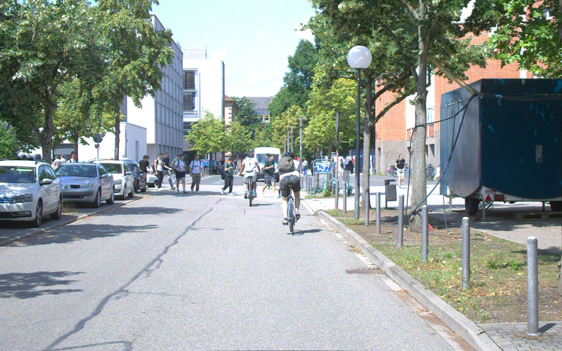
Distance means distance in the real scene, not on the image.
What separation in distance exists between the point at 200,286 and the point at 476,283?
329cm

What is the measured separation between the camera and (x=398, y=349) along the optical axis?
8.02m

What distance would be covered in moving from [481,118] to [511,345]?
47.2 ft

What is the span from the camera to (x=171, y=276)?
13090mm

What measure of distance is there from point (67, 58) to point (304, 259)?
1429 centimetres

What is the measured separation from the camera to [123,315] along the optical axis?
31.8ft

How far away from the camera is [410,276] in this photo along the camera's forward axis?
12423 mm

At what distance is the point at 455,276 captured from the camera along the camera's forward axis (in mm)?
11404

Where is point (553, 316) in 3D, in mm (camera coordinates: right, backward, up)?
(2507, -9160, -1315)

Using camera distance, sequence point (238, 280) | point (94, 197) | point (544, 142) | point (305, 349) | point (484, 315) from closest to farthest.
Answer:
point (305, 349) < point (484, 315) < point (238, 280) < point (544, 142) < point (94, 197)

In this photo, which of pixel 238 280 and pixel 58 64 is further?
pixel 58 64

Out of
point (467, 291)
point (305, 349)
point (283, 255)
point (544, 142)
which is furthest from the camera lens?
point (544, 142)

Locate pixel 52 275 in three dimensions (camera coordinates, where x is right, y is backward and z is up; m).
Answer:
(-3.00, -13.31, -1.36)

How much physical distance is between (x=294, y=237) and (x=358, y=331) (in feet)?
36.1

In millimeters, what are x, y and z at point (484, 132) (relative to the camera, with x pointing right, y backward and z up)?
(4429, -21617, 852)

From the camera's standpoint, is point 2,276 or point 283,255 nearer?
point 2,276

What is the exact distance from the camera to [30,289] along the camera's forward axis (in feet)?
38.6

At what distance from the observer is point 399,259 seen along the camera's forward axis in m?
14.3

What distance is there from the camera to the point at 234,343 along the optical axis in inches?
325

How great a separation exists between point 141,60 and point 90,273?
91.7 ft

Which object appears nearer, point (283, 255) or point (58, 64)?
point (283, 255)

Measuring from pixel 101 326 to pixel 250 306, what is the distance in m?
1.83

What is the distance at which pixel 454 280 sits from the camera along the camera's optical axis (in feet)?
36.7
